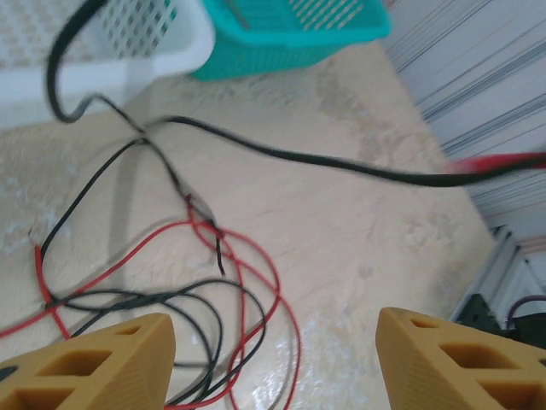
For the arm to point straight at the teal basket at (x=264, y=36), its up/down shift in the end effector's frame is 7.5 cm up.
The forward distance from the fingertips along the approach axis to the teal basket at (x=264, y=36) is 22.3 cm.
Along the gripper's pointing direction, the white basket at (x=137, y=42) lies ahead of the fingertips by 22.6 cm.
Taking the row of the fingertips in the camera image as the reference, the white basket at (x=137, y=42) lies above it.
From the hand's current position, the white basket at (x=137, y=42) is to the left.
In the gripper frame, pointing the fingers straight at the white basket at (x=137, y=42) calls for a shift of 10.9 cm left and 7.1 cm up.
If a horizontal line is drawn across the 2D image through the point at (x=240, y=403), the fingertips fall above it.
